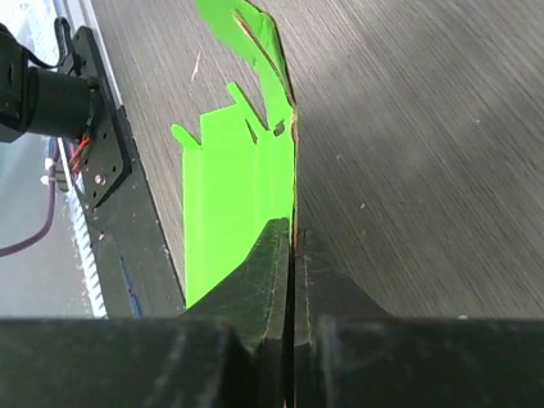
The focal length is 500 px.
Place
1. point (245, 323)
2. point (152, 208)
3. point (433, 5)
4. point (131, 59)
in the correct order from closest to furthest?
point (245, 323) < point (433, 5) < point (152, 208) < point (131, 59)

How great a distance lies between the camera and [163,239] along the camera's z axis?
417 millimetres

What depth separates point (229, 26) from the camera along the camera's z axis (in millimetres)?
151

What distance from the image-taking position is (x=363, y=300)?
8.8 centimetres

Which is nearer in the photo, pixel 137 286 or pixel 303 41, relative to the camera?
pixel 303 41

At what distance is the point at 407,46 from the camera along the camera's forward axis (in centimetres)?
26.8

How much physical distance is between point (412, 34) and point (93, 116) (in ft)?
1.110

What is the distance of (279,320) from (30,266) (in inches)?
23.52

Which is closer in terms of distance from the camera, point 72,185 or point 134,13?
point 134,13

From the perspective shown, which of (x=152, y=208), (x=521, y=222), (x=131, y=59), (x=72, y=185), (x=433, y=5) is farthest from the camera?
(x=72, y=185)

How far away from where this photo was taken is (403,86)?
0.878 ft

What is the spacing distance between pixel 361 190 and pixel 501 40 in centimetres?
10.7

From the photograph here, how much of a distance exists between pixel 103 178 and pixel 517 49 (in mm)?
376

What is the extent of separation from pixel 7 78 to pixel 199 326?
1.506 ft

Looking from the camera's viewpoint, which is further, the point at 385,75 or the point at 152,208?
the point at 152,208

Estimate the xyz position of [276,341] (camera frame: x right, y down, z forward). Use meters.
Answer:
(0.001, 0.018, 0.068)

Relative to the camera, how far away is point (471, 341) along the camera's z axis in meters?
0.034

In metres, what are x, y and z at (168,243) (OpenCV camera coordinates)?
(-0.082, 0.031, 0.412)

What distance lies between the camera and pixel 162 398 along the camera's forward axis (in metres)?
0.033

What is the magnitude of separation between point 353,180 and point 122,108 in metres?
0.281

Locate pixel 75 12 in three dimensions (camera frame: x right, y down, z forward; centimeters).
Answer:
(-22.7, -22.2, 57.8)

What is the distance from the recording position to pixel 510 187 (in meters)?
0.225

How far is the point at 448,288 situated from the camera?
244 mm
